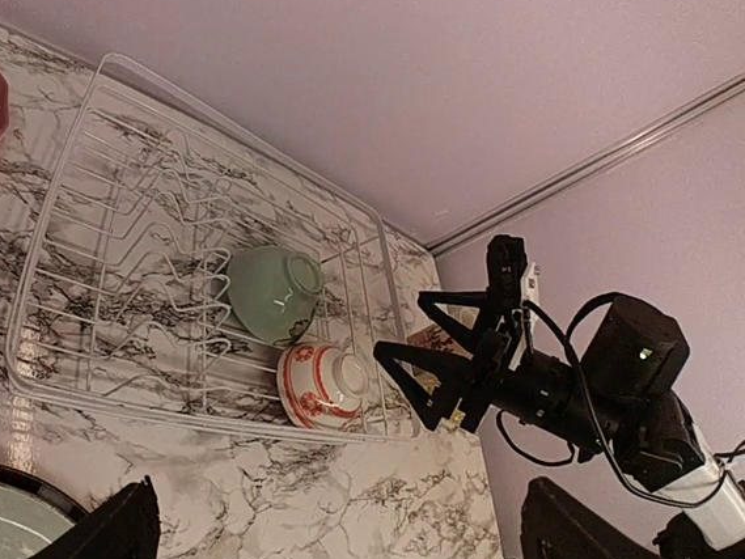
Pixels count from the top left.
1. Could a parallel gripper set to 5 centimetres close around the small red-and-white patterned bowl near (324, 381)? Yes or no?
No
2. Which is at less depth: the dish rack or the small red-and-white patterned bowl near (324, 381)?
The dish rack
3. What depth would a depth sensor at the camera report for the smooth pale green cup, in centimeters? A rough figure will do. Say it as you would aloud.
Forty-five centimetres
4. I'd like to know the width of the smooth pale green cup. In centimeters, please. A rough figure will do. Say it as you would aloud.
Nine centimetres
